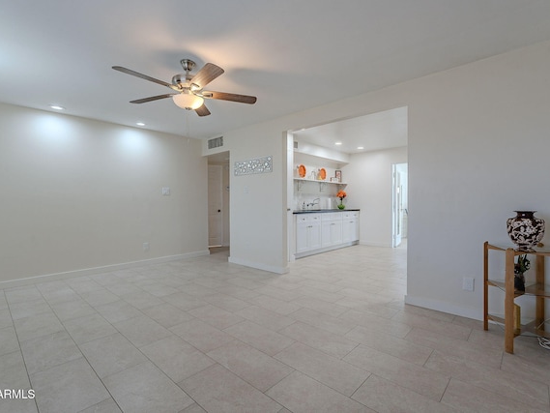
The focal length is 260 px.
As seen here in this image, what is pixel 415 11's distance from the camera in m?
1.85

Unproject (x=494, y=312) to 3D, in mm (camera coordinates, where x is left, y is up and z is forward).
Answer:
(-2056, -997, 2471)

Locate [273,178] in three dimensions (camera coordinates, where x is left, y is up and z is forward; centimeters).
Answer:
(3, 47, 437)

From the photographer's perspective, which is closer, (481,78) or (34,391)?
(34,391)

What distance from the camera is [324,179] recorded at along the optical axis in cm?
688

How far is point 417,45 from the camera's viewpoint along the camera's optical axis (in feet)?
7.42

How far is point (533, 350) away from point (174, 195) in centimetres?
538

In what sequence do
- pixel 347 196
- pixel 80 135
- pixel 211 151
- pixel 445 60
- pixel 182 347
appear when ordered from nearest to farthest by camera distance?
pixel 182 347
pixel 445 60
pixel 80 135
pixel 211 151
pixel 347 196

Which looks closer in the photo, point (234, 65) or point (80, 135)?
point (234, 65)

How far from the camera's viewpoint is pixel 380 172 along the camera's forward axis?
6.89m

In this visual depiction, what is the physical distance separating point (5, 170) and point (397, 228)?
8.02 meters

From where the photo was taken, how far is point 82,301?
122 inches

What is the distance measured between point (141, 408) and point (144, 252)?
12.7ft

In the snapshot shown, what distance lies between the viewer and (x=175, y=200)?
537 centimetres

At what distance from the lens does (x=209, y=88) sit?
3209 mm

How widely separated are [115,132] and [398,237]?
7.20 m

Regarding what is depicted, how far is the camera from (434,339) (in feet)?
7.15

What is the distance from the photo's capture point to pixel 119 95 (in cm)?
331

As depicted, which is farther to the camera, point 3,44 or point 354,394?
point 3,44

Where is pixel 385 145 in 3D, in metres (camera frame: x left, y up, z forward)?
(-2.63, 1.45, 6.29)

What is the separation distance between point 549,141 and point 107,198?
5.65 metres

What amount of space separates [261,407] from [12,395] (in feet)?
4.95

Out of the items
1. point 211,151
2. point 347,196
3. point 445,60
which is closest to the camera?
point 445,60
